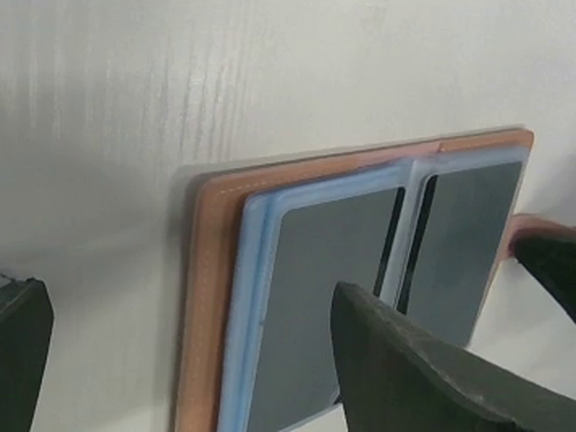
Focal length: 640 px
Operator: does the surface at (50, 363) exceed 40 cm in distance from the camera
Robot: no
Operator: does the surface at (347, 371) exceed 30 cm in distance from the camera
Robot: no
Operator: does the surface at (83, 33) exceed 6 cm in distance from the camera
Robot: yes
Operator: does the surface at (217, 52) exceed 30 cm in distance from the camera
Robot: no
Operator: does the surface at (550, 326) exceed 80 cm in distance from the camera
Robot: no
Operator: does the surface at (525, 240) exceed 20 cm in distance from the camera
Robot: yes
